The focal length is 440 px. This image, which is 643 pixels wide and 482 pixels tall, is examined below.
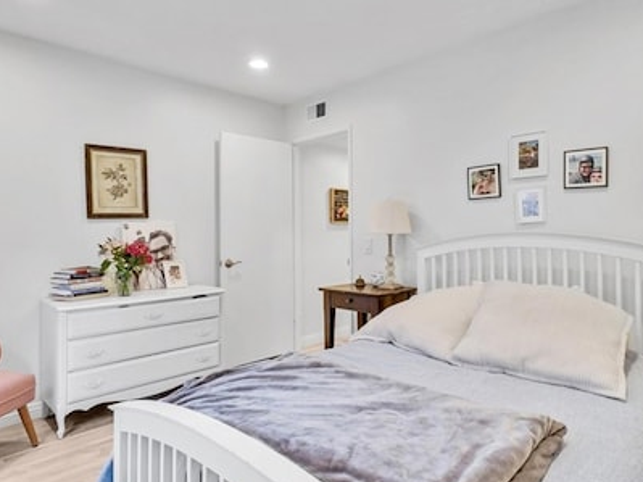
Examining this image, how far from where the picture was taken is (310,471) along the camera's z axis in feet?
3.54

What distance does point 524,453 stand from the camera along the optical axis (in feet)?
3.61

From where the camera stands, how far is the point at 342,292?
3.20 meters

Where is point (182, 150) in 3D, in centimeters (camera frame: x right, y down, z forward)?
(-114, -75, 364)

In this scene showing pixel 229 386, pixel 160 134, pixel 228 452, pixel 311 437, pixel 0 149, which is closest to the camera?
pixel 228 452

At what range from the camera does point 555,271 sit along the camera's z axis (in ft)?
8.05

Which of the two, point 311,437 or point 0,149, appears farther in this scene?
point 0,149

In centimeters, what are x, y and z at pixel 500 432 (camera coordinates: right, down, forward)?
(48, 51, 118)

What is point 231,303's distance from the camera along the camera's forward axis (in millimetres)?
3844

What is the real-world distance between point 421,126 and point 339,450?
2.56 meters

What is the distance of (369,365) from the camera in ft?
6.63

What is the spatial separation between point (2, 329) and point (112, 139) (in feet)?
4.74

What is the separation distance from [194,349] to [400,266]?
1.63 meters

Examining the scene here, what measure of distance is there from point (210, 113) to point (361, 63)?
1.40 meters

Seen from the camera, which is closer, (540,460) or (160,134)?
(540,460)

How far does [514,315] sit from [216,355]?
220 cm

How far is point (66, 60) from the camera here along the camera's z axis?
3.03 metres

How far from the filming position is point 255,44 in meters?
2.92

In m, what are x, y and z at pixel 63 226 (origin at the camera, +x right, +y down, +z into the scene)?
(-1.75, -0.10, 3.05)

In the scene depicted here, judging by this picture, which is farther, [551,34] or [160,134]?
[160,134]

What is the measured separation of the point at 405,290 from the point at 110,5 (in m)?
2.49

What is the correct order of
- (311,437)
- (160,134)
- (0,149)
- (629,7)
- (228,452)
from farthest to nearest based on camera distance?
1. (160,134)
2. (0,149)
3. (629,7)
4. (311,437)
5. (228,452)

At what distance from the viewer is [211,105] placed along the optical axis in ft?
12.5
